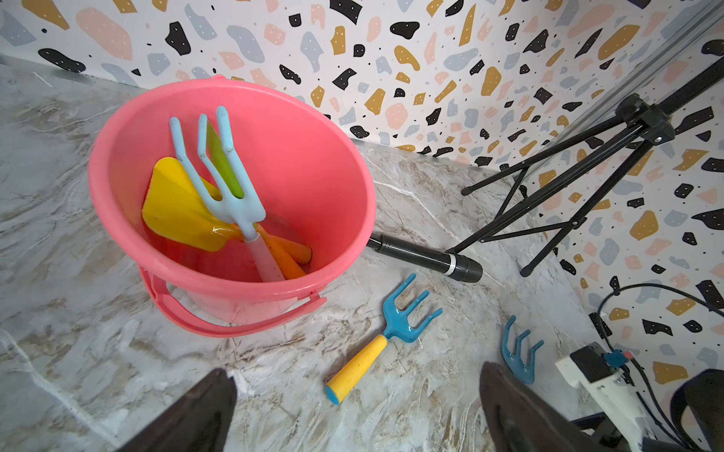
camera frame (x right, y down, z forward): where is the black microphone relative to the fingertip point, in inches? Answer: [4.7, -0.5, 13.6]
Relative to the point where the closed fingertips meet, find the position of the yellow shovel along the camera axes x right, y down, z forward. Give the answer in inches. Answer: [-6.5, -2.8, 5.4]
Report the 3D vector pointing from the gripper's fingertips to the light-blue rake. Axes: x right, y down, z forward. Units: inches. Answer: [-4.6, -2.9, 6.1]
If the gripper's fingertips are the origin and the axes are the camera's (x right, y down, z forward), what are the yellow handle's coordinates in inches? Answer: [1.0, 3.5, 9.9]
